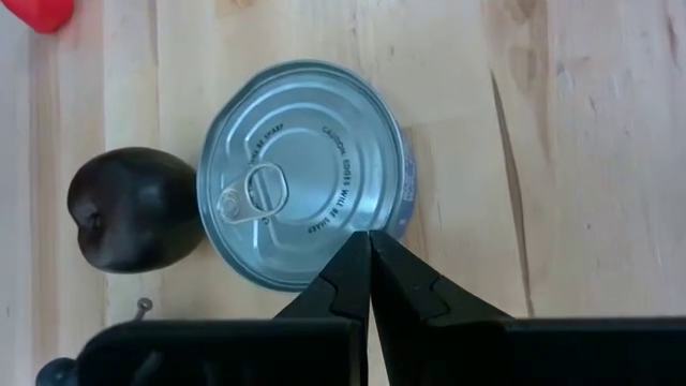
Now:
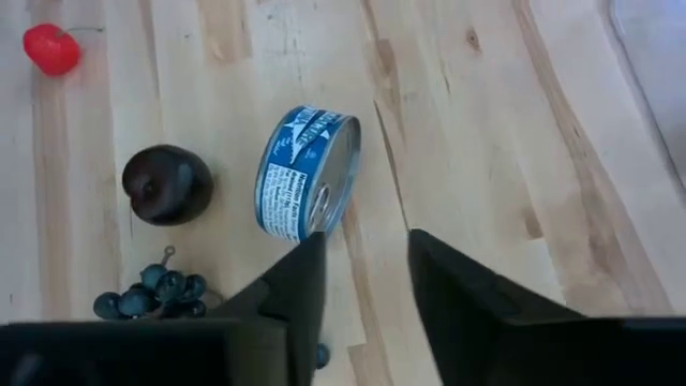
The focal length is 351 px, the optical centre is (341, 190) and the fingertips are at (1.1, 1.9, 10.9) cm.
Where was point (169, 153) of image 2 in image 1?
[128, 166]
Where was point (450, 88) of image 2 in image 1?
[677, 45]
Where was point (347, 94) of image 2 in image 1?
[440, 62]
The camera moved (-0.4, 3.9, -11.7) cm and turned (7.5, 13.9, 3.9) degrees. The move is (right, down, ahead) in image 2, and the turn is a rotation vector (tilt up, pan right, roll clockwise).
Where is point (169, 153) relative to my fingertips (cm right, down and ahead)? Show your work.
In image 1: (128, 166)
Lens distortion: small
With the camera's turn undone = (128, 166) rotated by (-7.5, -13.9, -3.9) degrees = (-12, 233)
Parallax in x = -12 - 169 = -181 px
Pixels from centre = -12 - 341 = -353 px
Depth = (focal length * move right - pixels from centre * move ahead) / parallax = (351 * (-0.4) - (-353) * (-11.7)) / (-181) = (-140.4 - 4130.1) / (-181) = -4270.5 / (-181) = 23.6 cm
Right of the camera = (x - centre x) * depth / focal length = (169 - 341) * 23.6 / 351 = -11.6 cm
Down from the camera = (y - centre y) * depth / focal length = (153 - 190) * 23.6 / 351 = -2.5 cm
From the fingertips = (right, down, depth) - fingertips = (-11.6, -2.5, 23.6) - (1.1, 1.9, 10.9) = (-12.7, -4.4, 12.7) cm
Between the fingers? no
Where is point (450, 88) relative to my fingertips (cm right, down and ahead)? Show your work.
In image 1: (677, 45)
Lens distortion: small
With the camera's turn undone = (677, 45) rotated by (-7.5, -13.9, -3.9) degrees = (526, 100)
Parallax in x = 526 - 450 = 76 px
Pixels from centre = 526 - 341 = 185 px
Depth = (focal length * move right - pixels from centre * move ahead) / parallax = (351 * (-0.4) - 185 * (-11.7)) / 76 = (-140.4 - (-2164.5)) / 76 = 2024.1 / 76 = 26.6 cm
Right of the camera = (x - centre x) * depth / focal length = (450 - 341) * 26.6 / 351 = 8.3 cm
Down from the camera = (y - centre y) * depth / focal length = (88 - 190) * 26.6 / 351 = -7.7 cm
From the fingertips = (right, down, depth) - fingertips = (8.3, -7.7, 26.6) - (1.1, 1.9, 10.9) = (7.2, -9.6, 15.7) cm
Between the fingers? no
